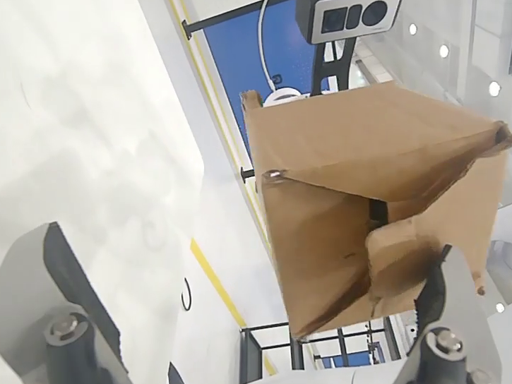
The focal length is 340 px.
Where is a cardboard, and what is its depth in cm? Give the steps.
Location: (331, 154)
Edge pixels: (266, 216), (505, 163)
Size in the image = √((505 − 266)² + (216 − 163)²) = 245 px
Physical size ≈ 8.4 cm
Depth = focal length × physical size ÷ size in the image = 340 × 8.4 ÷ 245 = 11.7 cm
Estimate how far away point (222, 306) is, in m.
2.35
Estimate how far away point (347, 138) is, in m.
0.12
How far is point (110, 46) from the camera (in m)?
0.40
